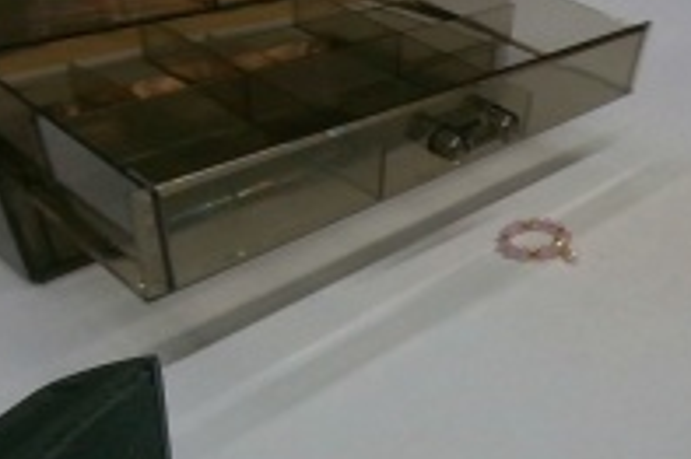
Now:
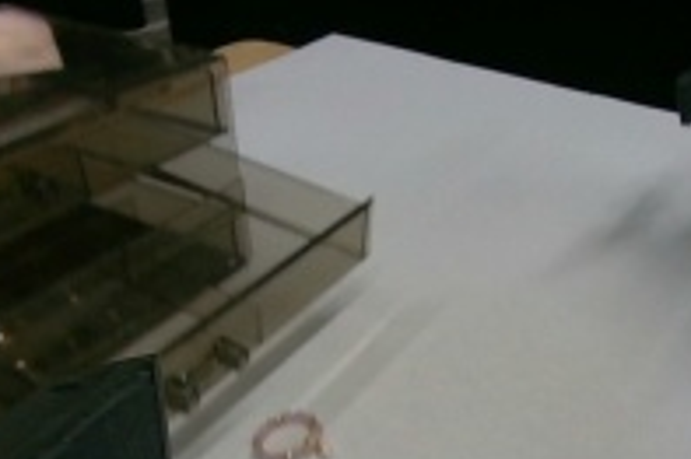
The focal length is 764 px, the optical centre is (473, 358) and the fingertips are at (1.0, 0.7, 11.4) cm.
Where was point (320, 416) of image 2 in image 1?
[569, 228]
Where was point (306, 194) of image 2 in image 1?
[577, 13]
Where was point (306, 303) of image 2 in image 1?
[563, 122]
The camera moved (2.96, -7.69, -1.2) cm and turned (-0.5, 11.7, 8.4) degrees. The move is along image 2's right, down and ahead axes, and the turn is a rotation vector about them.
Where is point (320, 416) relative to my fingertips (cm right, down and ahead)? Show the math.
Match in image 1: (569, 228)
Lens distortion: small
Without the rotation = (569, 228) rotated by (0.5, -11.7, -8.4) degrees = (392, 220)
Parallax in y = 220 - 416 = -196 px
Pixels from centre = 220 - 358 = -138 px
Depth = (focal length · move down - pixels from centre · move ahead) / parallax = (764 · (-7.69) - (-138) · (-1.2)) / (-196) = (-5875.16 - 165.6) / (-196) = -6040.76 / (-196) = 30.8 cm
Right of the camera = (x - centre x) · depth / focal length = (320 - 473) · 30.8 / 764 = -6.2 cm
Down from the camera = (y - centre y) · depth / focal length = (416 - 358) · 30.8 / 764 = 2.3 cm
Offset = (right, down, depth) - fingertips = (-6.2, 2.3, 30.8) - (1.0, 0.7, 11.4) = (-7.2, 1.6, 19.4) cm
If I closed now, would that point be between the fingertips? no
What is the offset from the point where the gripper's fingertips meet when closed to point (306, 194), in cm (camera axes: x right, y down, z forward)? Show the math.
Match in image 1: (577, 13)
Lens distortion: small
Without the rotation = (577, 13) rotated by (0.5, -11.7, -8.4) degrees = (369, 5)
Parallax in y = 5 - 194 = -189 px
Pixels from centre = 5 - 358 = -353 px
Depth = (focal length · move down - pixels from centre · move ahead) / parallax = (764 · (-7.69) - (-353) · (-1.2)) / (-189) = (-5875.16 - 423.6) / (-189) = -6298.76 / (-189) = 33.3 cm
Right of the camera = (x - centre x) · depth / focal length = (306 - 473) · 33.3 / 764 = -7.3 cm
Down from the camera = (y - centre y) · depth / focal length = (194 - 358) · 33.3 / 764 = -7.1 cm
Offset = (right, down, depth) - fingertips = (-7.3, -7.1, 33.3) - (1.0, 0.7, 11.4) = (-8.3, -7.8, 21.9) cm
If I closed now, would that point be between the fingertips? no
